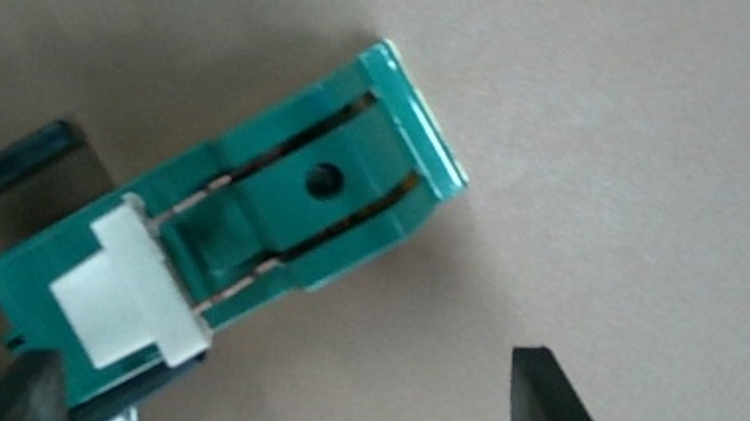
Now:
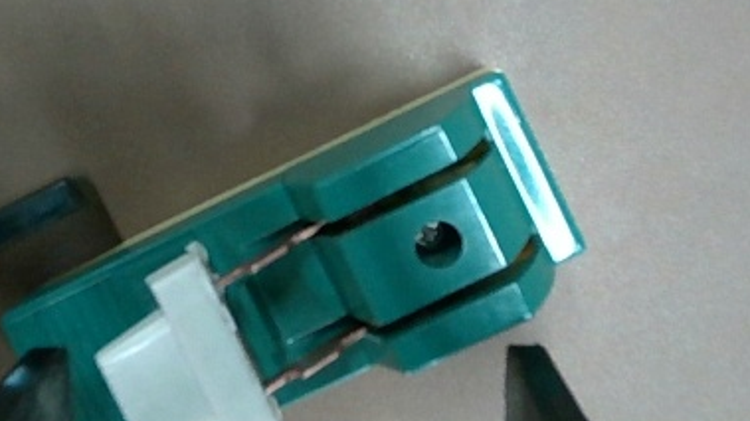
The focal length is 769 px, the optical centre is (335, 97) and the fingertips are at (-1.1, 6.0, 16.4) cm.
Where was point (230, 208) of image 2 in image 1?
[169, 163]
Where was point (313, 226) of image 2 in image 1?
[228, 174]
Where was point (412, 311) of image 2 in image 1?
[306, 239]
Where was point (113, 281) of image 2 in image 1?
[73, 229]
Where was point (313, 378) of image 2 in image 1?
[234, 300]
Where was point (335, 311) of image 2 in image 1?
[253, 246]
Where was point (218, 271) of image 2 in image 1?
[152, 215]
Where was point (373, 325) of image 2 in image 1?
[279, 254]
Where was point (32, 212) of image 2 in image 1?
[32, 150]
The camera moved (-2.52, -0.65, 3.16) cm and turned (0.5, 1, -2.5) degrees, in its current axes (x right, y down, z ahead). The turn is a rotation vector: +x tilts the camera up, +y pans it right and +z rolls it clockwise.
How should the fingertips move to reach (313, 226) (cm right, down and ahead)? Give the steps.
Same point in image 1: (228, 174)
Lens distortion: small
With the camera's turn undone = (228, 174) rotated by (-0.5, -1, 2.5) degrees = (211, 176)
Shift in x = 211 - 313 = -102 px
Pixels from centre = 211 - 335 = -124 px
Depth = (focal length * move right - pixels from centre * move ahead) / shift = (769 * (-2.52) - (-124) * 3.16) / (-102) = (-1937.88 - (-391.84)) / (-102) = -1546.04 / (-102) = 15.2 cm
Right of the camera = (x - centre x) * depth / focal length = (313 - 335) * 15.2 / 769 = -0.4 cm
Down from the camera = (y - centre y) * depth / focal length = (226 - 97) * 15.2 / 769 = 2.5 cm
Offset = (right, down, depth) - fingertips = (-0.4, 2.5, 15.2) - (-1.1, 6.0, 16.4) = (0.7, -3.5, -1.2) cm
Would closing now pinch that exact spot? no
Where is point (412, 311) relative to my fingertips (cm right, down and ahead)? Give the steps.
Same point in image 1: (306, 239)
Lens distortion: small
With the camera's turn undone = (306, 239) rotated by (-0.5, -1, 2.5) degrees = (286, 244)
Shift in x = 286 - 412 = -126 px
Pixels from centre = 286 - 335 = -49 px
Depth = (focal length * move right - pixels from centre * move ahead) / shift = (769 * (-2.52) - (-49) * 3.16) / (-126) = (-1937.88 - (-154.84)) / (-126) = -1783.04 / (-126) = 14.2 cm
Right of the camera = (x - centre x) * depth / focal length = (412 - 335) * 14.2 / 769 = 1.4 cm
Down from the camera = (y - centre y) * depth / focal length = (311 - 97) * 14.2 / 769 = 4.0 cm
Offset = (right, down, depth) - fingertips = (1.4, 4.0, 14.2) - (-1.1, 6.0, 16.4) = (2.5, -2.0, -2.2) cm
Would closing now pinch that exact spot? no
